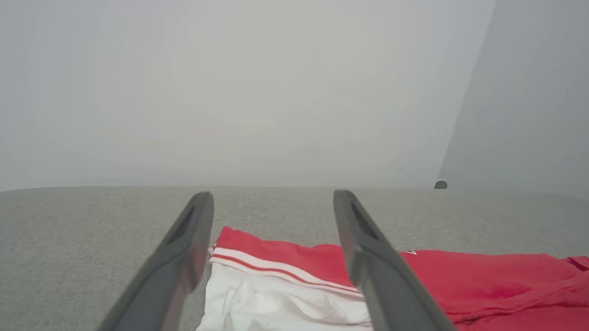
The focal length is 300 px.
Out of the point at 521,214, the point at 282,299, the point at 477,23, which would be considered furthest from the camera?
the point at 477,23

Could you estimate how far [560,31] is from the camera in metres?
0.664

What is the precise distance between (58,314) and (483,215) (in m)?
0.494

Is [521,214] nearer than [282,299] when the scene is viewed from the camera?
No

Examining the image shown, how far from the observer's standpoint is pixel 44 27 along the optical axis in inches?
17.89

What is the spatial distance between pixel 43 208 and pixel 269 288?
32.7 centimetres

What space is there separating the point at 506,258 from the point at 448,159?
470 mm

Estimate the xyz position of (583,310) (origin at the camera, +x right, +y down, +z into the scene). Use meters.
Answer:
(0.259, 0.131, 0.280)

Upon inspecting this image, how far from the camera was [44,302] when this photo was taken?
242mm

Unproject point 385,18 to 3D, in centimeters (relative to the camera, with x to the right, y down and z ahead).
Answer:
(16.9, -27.5, 56.6)

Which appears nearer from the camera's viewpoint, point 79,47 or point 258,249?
point 258,249

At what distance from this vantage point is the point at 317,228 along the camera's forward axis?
1.194ft

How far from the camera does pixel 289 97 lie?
0.596 metres

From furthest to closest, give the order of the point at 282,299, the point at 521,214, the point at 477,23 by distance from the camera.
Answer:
the point at 477,23
the point at 521,214
the point at 282,299

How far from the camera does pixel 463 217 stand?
423 mm

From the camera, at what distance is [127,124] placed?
1.819 ft

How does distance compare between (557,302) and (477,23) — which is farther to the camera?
(477,23)

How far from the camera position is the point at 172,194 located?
0.418 meters

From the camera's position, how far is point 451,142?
74.2 centimetres

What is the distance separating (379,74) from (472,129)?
0.291 m

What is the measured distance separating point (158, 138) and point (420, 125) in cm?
55.4

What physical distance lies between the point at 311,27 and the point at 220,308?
483mm

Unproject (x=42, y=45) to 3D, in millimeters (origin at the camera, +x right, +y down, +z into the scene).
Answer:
(-422, -201, 466)
